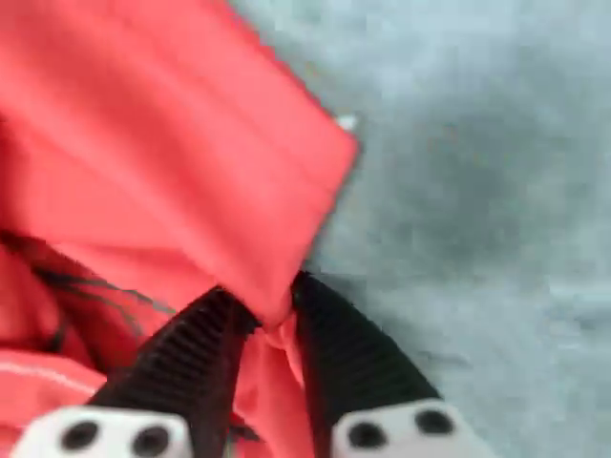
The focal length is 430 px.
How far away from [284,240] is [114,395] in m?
0.05

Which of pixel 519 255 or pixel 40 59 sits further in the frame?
pixel 519 255

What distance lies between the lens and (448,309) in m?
0.13

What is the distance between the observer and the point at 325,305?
112mm

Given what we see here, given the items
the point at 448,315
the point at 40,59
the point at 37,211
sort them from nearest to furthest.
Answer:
1. the point at 40,59
2. the point at 37,211
3. the point at 448,315

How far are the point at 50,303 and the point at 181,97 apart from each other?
72 mm

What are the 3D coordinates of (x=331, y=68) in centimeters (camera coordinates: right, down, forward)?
(0.6, -3.2, 9.0)

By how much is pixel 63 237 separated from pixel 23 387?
0.05 meters

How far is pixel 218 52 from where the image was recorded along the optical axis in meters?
0.09

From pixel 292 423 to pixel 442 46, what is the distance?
112mm

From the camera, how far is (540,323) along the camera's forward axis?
0.427 feet

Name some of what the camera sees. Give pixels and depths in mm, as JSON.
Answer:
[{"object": "red shirt", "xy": [173, 162], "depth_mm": 98}]

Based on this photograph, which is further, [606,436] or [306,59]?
[606,436]

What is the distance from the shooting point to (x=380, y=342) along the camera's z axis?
9.9 cm

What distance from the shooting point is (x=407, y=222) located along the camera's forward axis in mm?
112

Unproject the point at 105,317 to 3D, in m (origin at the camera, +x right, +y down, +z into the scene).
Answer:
(-0.058, 0.028, 0.130)

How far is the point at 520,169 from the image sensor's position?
101mm

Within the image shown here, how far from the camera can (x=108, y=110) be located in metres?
0.09
